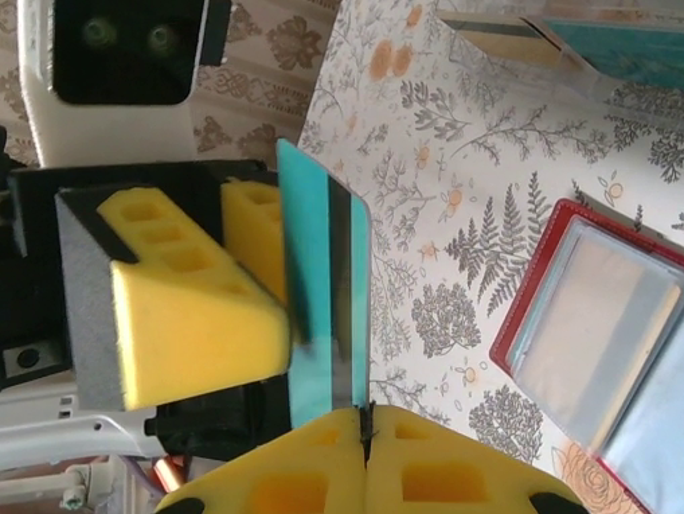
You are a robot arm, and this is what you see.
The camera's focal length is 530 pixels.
Compare the depth of the point at (16,494) and the point at (54,456); which is closer to the camera?
A: the point at (54,456) B: the point at (16,494)
Answer: A: the point at (54,456)
Compare the depth of the point at (269,158) and the point at (223,322); which is closer to the camera?
A: the point at (223,322) B: the point at (269,158)
Answer: A: the point at (223,322)
Compare the depth of the point at (410,156) and the point at (272,8); which is closer to the camera?
A: the point at (272,8) B: the point at (410,156)
Answer: B: the point at (410,156)
Estimate the real-world distance between the point at (410,156) and the point at (54,456).
A: 351 mm B: 1530 mm C: 733 mm
Answer: A: 351 mm
